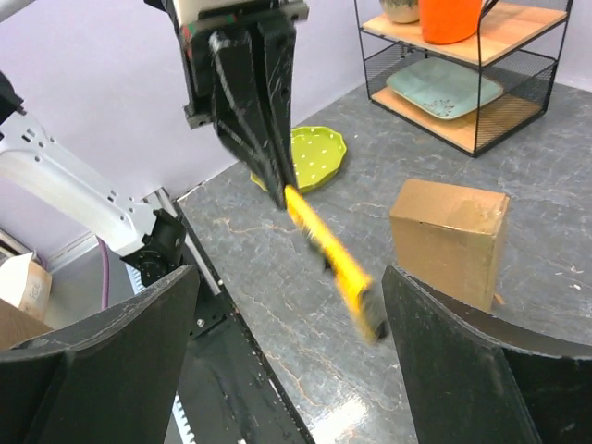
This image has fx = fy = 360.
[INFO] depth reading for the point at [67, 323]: 0.625 metres
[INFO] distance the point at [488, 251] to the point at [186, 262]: 0.488 metres
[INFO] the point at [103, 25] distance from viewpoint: 0.606 metres
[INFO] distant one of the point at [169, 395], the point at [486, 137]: the point at [486, 137]
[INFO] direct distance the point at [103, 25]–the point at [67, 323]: 0.515 metres
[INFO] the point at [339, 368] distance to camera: 0.443 metres
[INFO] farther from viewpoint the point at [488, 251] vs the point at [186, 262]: the point at [186, 262]
